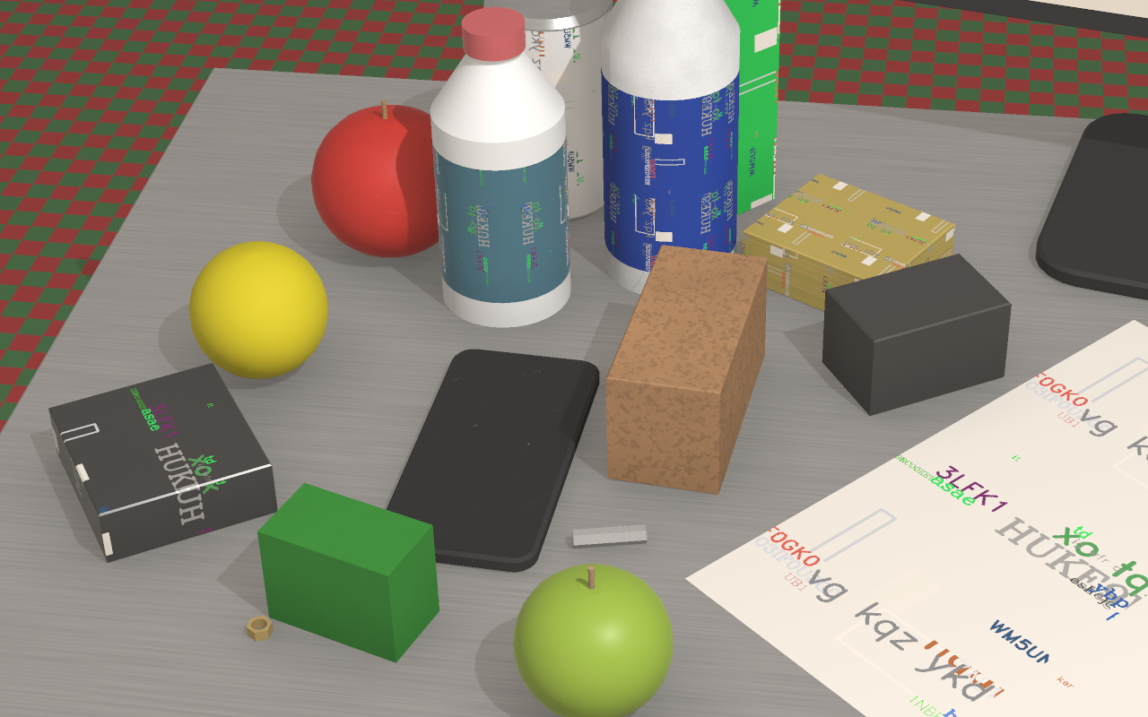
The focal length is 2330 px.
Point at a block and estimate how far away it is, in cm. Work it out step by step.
Position in the image: (350, 571)
Edges: (259, 542), (438, 602)
Apparent size = sqrt((438 - 259)**2 + (602 - 542)**2) = 189 px
True size ~ 8.0 cm
Depth = focal length * true size / apparent size = 2330 * 8.0 / 189 = 98.6 cm
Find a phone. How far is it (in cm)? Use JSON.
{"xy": [496, 455], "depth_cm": 107.2}
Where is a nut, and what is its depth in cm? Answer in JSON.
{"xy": [259, 624], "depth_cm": 99.3}
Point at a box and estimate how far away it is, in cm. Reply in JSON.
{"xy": [686, 369], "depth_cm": 103.8}
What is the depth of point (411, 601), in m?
0.97
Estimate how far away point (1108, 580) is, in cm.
100.5
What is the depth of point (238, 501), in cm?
104.3
